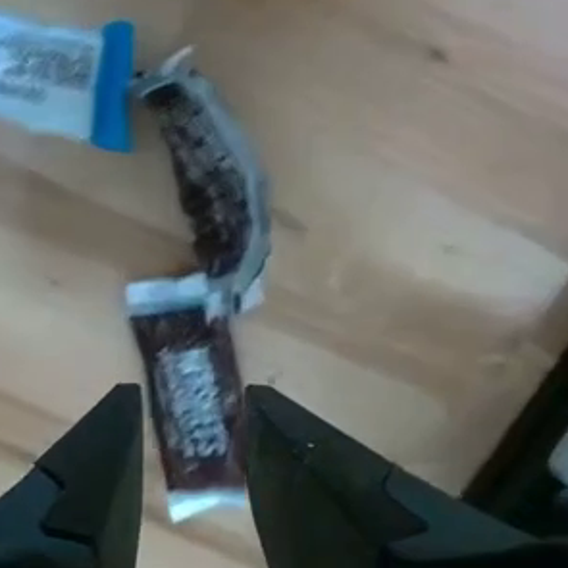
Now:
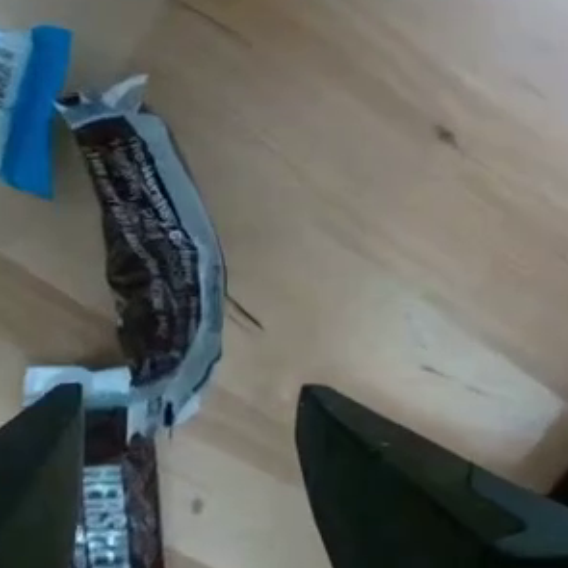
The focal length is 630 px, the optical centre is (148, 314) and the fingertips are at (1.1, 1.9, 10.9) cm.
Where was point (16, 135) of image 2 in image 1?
[99, 108]
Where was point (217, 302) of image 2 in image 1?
[264, 209]
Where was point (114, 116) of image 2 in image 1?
[170, 82]
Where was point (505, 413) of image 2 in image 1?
[521, 280]
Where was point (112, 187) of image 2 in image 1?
[176, 135]
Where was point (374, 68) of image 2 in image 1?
[368, 11]
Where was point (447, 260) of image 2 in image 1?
[452, 157]
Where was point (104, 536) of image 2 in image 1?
[200, 406]
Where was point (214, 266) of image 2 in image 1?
[259, 182]
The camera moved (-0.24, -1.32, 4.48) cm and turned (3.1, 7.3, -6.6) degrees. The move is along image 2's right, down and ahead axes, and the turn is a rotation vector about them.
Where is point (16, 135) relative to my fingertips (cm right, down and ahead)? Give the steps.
Match in image 1: (99, 108)
Lens distortion: small
Without the rotation = (99, 108) rotated by (-3.1, -7.3, 6.6) degrees = (41, 133)
Shift in x = 41 - 16 = 25 px
Pixels from centre = 41 - 148 = -107 px
Depth = (focal length * move right - pixels from centre * move ahead) / shift = (630 * (-0.24) - (-107) * 4.48) / 25 = (-151.2 - (-479.36)) / 25 = 328.16 / 25 = 13.1 cm
Right of the camera = (x - centre x) * depth / focal length = (16 - 148) * 13.1 / 630 = -2.7 cm
Down from the camera = (y - centre y) * depth / focal length = (135 - 314) * 13.1 / 630 = -3.7 cm
Offset = (right, down, depth) - fingertips = (-2.7, -3.7, 13.1) - (1.1, 1.9, 10.9) = (-3.8, -5.6, 2.2) cm
Between the fingers? no
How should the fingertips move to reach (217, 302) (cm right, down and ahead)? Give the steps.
Match in image 1: (264, 209)
Lens distortion: small
Without the rotation = (264, 209) rotated by (-3.1, -7.3, 6.6) degrees = (191, 254)
Shift in y = 254 - 302 = -48 px
Pixels from centre = 254 - 314 = -60 px
Depth = (focal length * move down - pixels from centre * move ahead) / shift = (630 * (-1.32) - (-60) * 4.48) / (-48) = (-831.6 - (-268.8)) / (-48) = -562.8 / (-48) = 11.7 cm
Right of the camera = (x - centre x) * depth / focal length = (217 - 148) * 11.7 / 630 = 1.3 cm
Down from the camera = (y - centre y) * depth / focal length = (302 - 314) * 11.7 / 630 = -0.2 cm
Offset = (right, down, depth) - fingertips = (1.3, -0.2, 11.7) - (1.1, 1.9, 10.9) = (0.2, -2.1, 0.8) cm
Between the fingers? maybe
